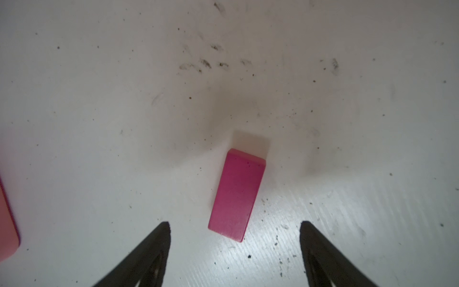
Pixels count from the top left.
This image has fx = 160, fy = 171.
The camera's distance to the magenta block at [237, 195] comes out to one hundred twenty millimetres.
